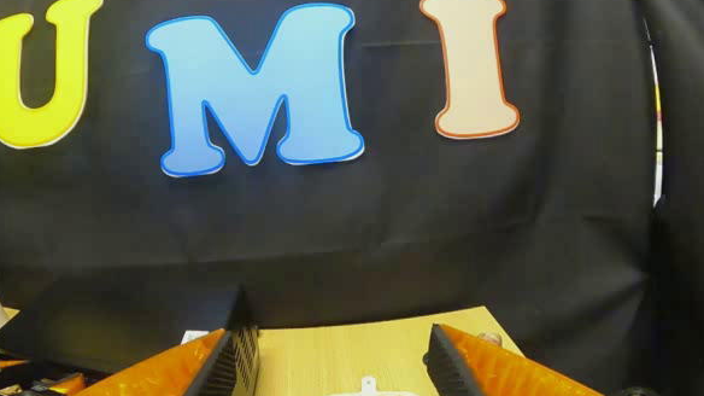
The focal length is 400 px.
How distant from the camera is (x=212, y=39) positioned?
0.54 meters

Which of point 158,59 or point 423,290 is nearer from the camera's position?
point 158,59

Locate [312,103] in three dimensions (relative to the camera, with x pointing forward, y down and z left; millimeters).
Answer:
(580, -166, 60)

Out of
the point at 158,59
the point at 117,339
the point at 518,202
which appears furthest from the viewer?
the point at 518,202

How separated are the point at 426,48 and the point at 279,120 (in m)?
0.28

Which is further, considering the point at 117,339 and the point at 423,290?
the point at 423,290

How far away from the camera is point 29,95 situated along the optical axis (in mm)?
494

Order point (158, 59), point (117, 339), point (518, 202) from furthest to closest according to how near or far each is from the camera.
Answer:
point (518, 202) → point (158, 59) → point (117, 339)

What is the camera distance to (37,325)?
0.37m

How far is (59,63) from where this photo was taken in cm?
49.0

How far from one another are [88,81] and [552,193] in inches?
34.27

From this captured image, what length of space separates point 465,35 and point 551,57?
18.0 cm

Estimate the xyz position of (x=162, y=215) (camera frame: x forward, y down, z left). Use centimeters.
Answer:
(59.7, 3.8, 32.0)

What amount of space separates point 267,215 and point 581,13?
2.400ft

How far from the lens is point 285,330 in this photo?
0.67m

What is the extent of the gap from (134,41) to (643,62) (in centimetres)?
95.9

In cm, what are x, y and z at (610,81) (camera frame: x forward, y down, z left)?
(58.9, -24.1, -50.7)

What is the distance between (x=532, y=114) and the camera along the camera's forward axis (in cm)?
62.7

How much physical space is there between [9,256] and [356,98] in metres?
0.79

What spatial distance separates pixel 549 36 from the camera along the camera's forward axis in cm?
59.2

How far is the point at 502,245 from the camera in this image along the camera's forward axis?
68.2cm

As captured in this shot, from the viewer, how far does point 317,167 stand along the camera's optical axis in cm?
60.8
